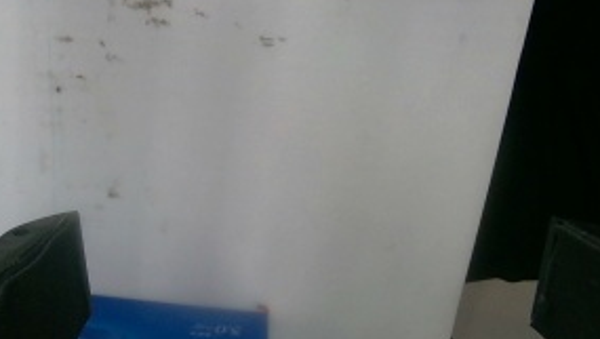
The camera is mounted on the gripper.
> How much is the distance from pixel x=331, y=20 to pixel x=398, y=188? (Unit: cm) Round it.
12cm.
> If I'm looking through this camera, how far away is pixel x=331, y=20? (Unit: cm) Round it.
29cm.
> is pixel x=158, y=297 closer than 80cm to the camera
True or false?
True.
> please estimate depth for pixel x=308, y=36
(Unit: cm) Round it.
29cm.
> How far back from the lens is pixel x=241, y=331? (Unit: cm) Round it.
30cm.
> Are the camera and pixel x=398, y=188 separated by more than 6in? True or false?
True.
